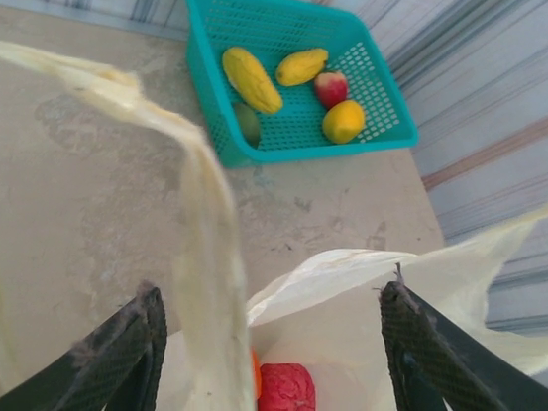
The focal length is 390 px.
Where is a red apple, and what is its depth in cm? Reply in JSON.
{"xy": [330, 89], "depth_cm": 66.0}
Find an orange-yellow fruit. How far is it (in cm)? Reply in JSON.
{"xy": [343, 121], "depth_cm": 61.9}
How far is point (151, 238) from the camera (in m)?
0.434
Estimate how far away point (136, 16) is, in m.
0.571
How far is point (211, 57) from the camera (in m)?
0.453
